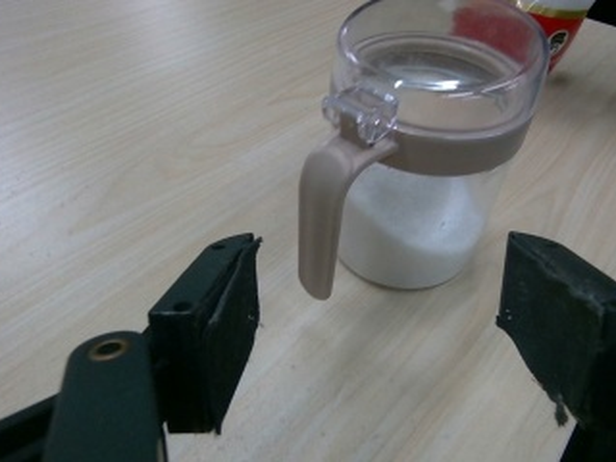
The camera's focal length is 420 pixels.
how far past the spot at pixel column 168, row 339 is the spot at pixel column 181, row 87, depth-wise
Approx. 265 mm

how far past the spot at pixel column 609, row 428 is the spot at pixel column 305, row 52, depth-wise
Approx. 312 mm

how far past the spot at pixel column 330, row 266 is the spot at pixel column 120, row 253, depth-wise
Approx. 65 mm

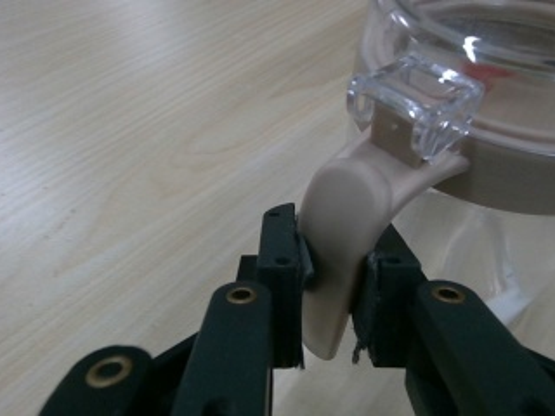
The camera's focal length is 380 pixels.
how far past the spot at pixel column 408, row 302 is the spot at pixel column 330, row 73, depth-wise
Approx. 195 mm

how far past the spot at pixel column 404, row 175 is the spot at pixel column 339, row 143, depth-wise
Approx. 156 mm

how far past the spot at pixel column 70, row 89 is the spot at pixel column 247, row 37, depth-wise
Approx. 44 mm

